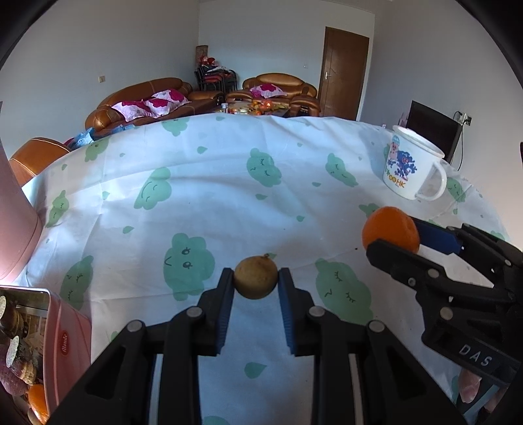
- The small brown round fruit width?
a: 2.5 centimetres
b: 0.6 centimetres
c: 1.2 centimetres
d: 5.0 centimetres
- a
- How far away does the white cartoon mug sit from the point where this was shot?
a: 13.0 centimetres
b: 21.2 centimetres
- b
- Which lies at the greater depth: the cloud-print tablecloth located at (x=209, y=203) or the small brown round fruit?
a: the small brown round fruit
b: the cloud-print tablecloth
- b
